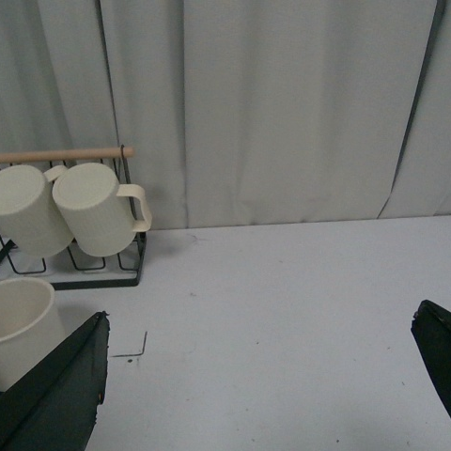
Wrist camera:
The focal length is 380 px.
Operator: The small white cup near [9, 321]: nearer than 8.3 inches to the end effector's fingertips?
Robot: No
